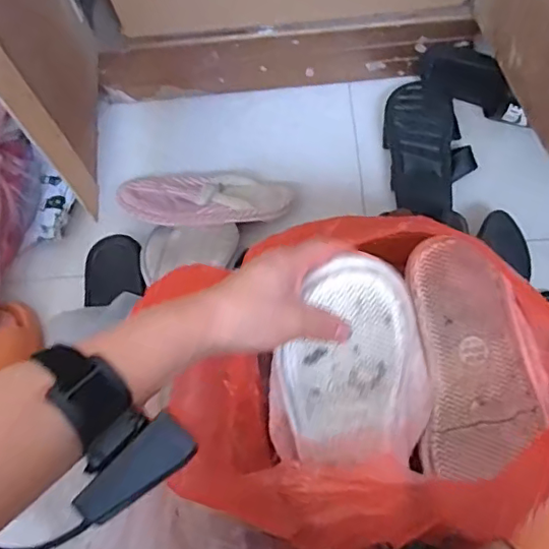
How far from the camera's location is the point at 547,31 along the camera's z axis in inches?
24.07

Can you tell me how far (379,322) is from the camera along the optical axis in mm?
444

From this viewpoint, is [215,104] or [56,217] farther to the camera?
[215,104]

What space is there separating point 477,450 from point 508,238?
363 mm

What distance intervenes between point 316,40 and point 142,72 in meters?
0.281

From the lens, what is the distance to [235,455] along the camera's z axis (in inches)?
23.59

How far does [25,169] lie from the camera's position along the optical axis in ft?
2.832

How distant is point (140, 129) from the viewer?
0.946 m

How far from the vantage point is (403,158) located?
824mm

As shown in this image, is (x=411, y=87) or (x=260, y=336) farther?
(x=411, y=87)

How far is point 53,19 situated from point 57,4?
2.8cm

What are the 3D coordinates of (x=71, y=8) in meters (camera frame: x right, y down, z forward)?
(-0.260, -0.342, 0.721)

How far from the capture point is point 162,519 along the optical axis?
46.0 cm

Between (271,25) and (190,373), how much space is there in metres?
0.534

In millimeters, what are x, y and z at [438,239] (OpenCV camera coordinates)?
(151, -33, 520)

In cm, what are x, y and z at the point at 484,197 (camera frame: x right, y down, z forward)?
(39.6, -14.5, 105.2)

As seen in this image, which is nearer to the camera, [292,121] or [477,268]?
[477,268]

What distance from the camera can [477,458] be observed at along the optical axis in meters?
0.490

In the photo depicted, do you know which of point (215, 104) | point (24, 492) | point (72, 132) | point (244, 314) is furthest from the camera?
point (215, 104)

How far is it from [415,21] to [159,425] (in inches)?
27.17

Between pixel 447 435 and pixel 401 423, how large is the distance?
4.7 centimetres

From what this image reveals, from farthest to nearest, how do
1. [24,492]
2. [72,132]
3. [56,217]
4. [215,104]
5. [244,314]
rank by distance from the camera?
[215,104]
[56,217]
[72,132]
[244,314]
[24,492]

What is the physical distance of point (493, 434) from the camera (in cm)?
48.8
